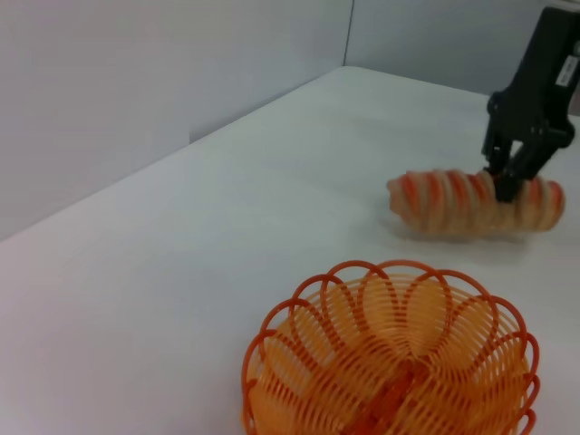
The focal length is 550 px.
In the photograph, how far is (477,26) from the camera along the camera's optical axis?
0.717m

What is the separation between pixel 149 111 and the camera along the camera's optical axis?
0.481 meters

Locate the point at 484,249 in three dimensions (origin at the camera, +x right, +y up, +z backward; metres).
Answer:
(0.157, -0.023, -0.435)

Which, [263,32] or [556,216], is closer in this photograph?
[556,216]

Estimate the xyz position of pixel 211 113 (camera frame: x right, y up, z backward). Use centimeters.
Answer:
(-7.4, 10.9, -56.3)

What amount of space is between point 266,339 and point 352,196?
23.7 cm

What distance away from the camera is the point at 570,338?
356 millimetres

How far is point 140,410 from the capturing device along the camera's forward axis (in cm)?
28.8

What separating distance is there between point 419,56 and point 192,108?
0.378m

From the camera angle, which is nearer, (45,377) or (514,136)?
(45,377)

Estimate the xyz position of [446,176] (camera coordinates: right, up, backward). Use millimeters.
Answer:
(121, 33, -414)

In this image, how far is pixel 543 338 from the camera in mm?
355

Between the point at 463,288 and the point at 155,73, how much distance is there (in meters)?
0.302

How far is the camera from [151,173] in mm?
499

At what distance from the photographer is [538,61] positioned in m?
0.362

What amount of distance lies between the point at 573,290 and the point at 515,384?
16.1cm

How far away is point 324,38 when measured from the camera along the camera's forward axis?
0.722 m

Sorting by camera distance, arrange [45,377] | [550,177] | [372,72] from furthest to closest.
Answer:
[372,72] → [550,177] → [45,377]

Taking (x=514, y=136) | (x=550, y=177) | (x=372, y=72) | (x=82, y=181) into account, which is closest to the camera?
(x=514, y=136)

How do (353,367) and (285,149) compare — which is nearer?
(353,367)

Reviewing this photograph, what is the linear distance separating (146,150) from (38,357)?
0.761ft

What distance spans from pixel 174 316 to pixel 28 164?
157 mm

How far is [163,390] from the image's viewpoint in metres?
0.299
